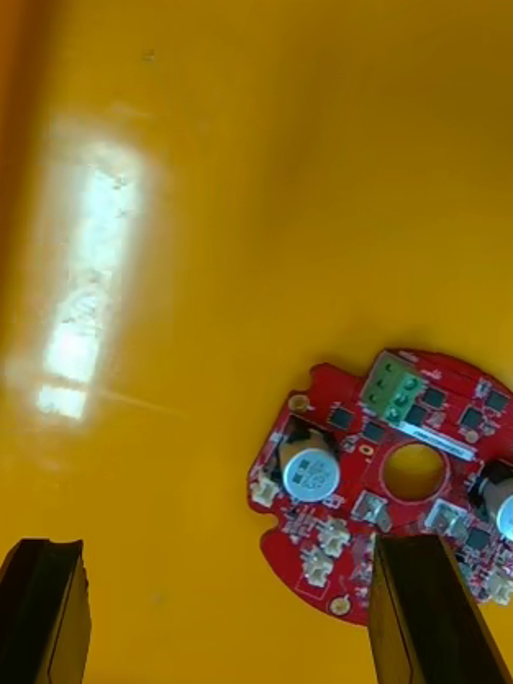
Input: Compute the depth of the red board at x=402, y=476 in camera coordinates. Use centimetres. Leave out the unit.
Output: 20.5
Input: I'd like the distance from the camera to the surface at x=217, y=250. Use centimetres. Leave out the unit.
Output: 18.3
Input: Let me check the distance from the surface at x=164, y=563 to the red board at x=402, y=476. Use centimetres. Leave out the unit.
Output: 8.7
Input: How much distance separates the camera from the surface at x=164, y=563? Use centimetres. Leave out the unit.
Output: 23.0
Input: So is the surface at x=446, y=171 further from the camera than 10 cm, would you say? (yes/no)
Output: Yes
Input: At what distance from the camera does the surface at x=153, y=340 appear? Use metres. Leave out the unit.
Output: 0.195
